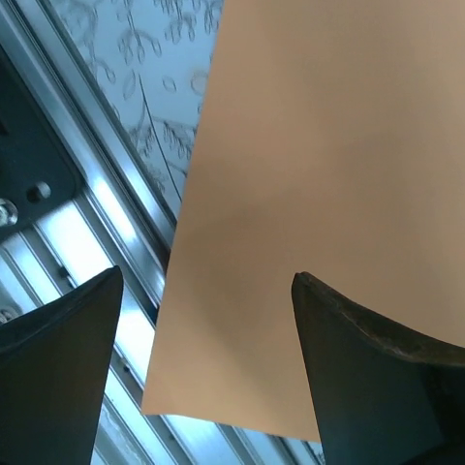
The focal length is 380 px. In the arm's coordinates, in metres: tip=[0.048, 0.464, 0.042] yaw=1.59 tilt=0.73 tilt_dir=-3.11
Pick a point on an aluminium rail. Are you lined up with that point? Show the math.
Aluminium rail: pixel (102, 232)
Spot straight below the gripper: (208, 263)
Gap right in the picture ≈ -0.049 m
Gap up in the picture ≈ 0.014 m
Picture right, in the arm's axes = (cos(yaw), sin(yaw)) = (cos(1.59), sin(1.59)) = (-0.019, 1.000)
Picture up, in the arm's axes = (-sin(yaw), cos(yaw)) = (-1.000, -0.019)
Move = gap right × picture right + gap up × picture up = -0.049 × (-0.019, 1.000) + 0.014 × (-1.000, -0.019) = (-0.013, -0.049) m
Goal = tip + move = (0.048, 0.464) + (-0.013, -0.049) = (0.035, 0.415) m
Distance to move = √((-0.013)² + (-0.049)²) = 0.051 m
Lined up (within 0.02 m)? 0.051 ≥ 0.02, so no
